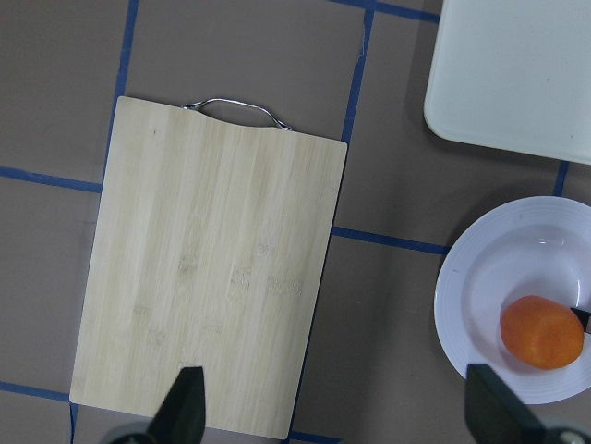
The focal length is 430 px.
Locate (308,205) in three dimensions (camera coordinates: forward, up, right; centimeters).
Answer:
(45.9, 1.9, 1.2)

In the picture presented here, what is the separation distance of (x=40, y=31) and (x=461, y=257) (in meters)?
0.499

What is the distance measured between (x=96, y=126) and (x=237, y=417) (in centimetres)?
35.1

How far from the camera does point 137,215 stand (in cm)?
45.5

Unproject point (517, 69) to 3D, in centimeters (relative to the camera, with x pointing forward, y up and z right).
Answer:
(45.8, 16.5, 23.5)

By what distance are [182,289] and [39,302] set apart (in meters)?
0.161

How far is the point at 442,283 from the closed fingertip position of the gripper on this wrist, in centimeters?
31.7

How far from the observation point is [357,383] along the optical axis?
486 mm

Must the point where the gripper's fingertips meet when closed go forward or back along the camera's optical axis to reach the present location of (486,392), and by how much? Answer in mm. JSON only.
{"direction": "back", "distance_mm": 30}

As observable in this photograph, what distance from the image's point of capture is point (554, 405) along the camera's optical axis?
0.500 metres

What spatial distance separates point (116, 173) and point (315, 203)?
21.2 centimetres

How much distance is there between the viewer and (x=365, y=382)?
1.595 ft

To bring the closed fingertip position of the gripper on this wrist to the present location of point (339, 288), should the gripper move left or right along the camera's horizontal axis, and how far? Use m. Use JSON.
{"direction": "right", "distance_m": 0.034}

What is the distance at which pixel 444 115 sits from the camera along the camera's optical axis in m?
0.459

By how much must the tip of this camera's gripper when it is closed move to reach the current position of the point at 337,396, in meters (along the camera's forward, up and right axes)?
(0.326, -0.138, 0.033)

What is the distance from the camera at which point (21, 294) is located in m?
0.470

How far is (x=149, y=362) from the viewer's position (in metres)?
0.467

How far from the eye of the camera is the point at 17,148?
456 mm

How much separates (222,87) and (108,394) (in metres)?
0.356

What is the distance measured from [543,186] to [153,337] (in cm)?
45.8

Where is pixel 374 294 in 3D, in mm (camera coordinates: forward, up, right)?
(479, -79, 86)

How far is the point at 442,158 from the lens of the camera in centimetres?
46.7
